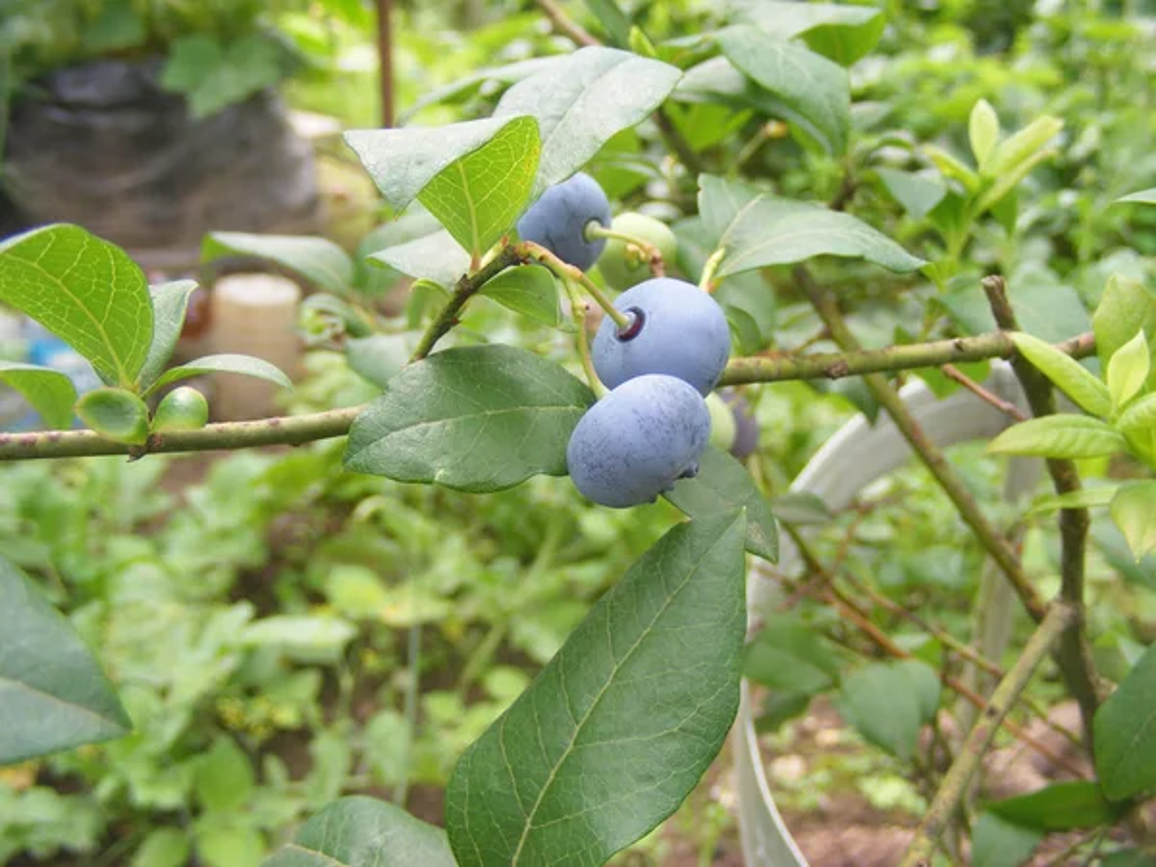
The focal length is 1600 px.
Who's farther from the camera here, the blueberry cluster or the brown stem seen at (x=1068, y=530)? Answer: brown stem
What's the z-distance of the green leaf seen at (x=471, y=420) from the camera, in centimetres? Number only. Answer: 16.1
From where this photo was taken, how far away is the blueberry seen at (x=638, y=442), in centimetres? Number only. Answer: 15.2
